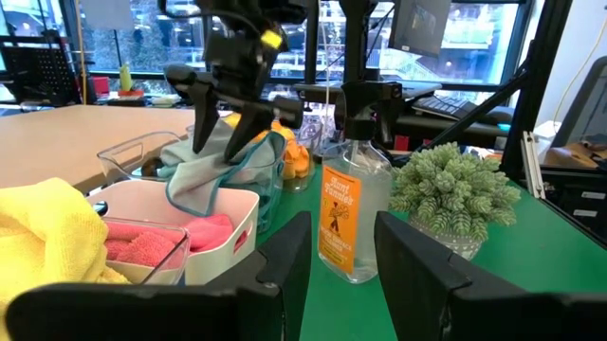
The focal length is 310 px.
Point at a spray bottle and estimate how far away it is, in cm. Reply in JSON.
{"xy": [357, 175], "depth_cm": 31.0}
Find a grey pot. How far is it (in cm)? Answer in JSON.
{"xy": [465, 245], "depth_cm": 35.5}
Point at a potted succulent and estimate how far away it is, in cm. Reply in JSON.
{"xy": [456, 197], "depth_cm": 33.2}
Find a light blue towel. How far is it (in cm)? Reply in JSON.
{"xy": [201, 173], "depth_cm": 38.0}
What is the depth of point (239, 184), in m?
0.420
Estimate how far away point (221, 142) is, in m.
0.428
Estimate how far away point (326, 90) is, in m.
1.143
